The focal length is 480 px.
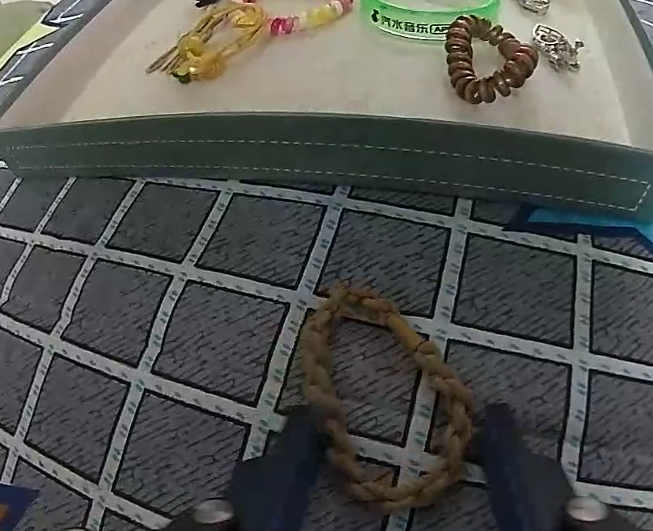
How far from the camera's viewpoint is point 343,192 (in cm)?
17.0

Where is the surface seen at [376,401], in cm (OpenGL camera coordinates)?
(1.3, -3.7, -12.8)

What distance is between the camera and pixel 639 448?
0.352 feet

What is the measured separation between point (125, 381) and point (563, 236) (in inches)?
5.94

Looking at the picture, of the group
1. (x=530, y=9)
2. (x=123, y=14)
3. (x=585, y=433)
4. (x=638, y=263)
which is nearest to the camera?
(x=585, y=433)

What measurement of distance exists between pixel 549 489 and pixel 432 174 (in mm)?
107

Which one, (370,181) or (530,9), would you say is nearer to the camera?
(370,181)

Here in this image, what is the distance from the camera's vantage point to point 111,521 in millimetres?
118

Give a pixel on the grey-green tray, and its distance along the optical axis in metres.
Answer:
(332, 156), 0.157 metres

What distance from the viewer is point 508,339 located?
13.2 cm

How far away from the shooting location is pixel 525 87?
18.8 centimetres

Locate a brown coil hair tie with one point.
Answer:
(489, 58)

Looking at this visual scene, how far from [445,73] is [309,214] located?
0.092 meters

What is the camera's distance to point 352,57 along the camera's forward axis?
209 millimetres

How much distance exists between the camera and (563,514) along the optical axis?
0.067 m

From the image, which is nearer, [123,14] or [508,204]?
[508,204]

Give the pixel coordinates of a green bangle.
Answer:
[430, 3]

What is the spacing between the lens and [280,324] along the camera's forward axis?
0.145 m

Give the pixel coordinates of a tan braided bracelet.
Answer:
(387,392)

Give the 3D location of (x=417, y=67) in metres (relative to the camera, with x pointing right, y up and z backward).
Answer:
(0.038, 0.089, -0.200)

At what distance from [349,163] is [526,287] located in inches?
2.75
